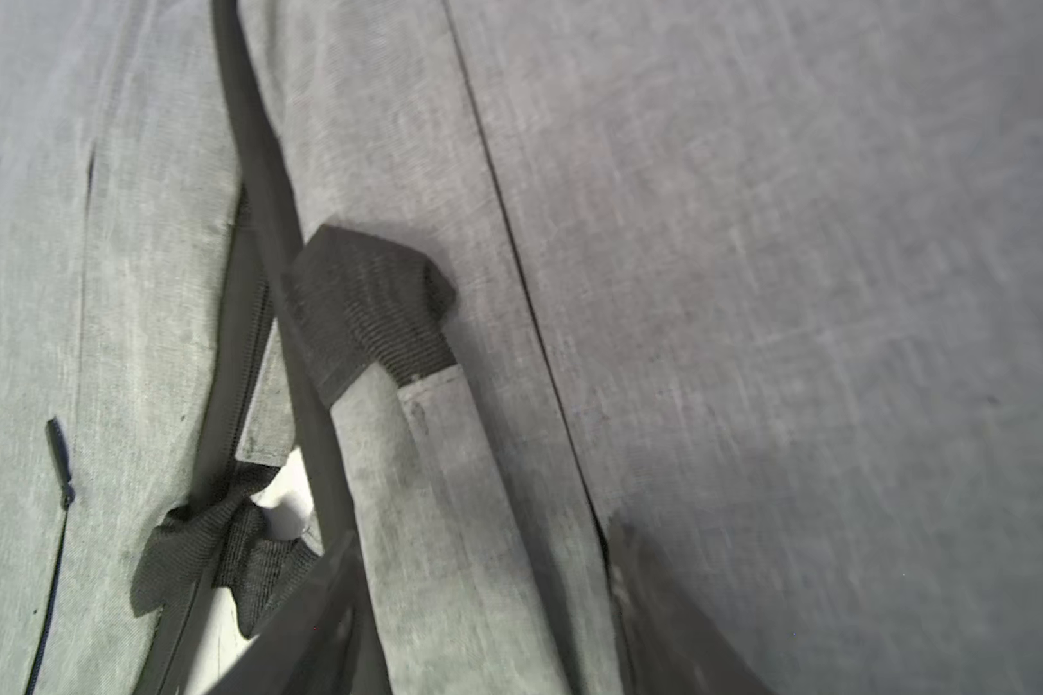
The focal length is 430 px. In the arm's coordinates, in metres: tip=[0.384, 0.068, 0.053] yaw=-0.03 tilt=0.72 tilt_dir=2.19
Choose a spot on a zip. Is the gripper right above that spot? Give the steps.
Zip: at (58, 446)
Going straight down, the gripper lands at: (484, 558)
Error right in the picture ≈ -0.211 m
Error up in the picture ≈ 0.002 m
Picture right, in the arm's axes = (cos(yaw), sin(yaw)) = (cos(-0.03), sin(-0.03)) = (1.000, -0.030)
Picture up, in the arm's axes = (-sin(yaw), cos(yaw)) = (0.030, 1.000)
Move = error right × picture right + error up × picture up = -0.211 × (1.000, -0.030) + 0.002 × (0.030, 1.000) = (-0.211, 0.008) m
Goal = tip + move = (0.384, 0.068) + (-0.211, 0.008) = (0.173, 0.076) m
Length of the move = √((-0.211)² + 0.008²) = 0.211 m
Lined up (within 0.02 m)? 0.211 ≥ 0.02, so no
